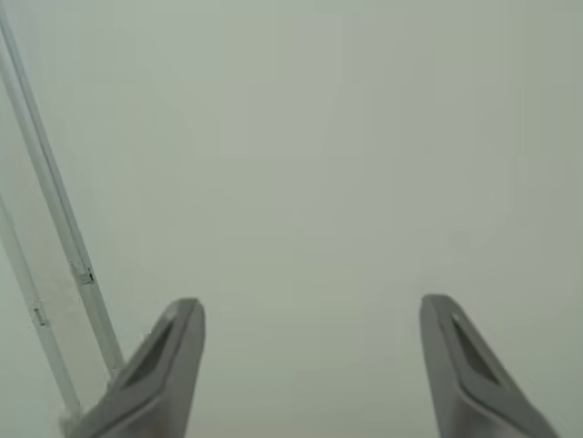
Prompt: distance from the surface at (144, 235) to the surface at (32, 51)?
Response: 406 mm

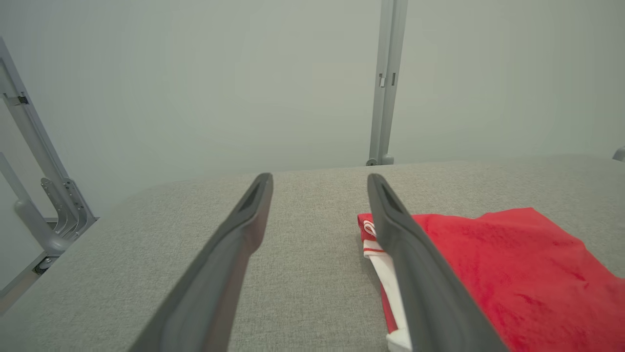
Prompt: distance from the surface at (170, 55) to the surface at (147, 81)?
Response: 101 mm

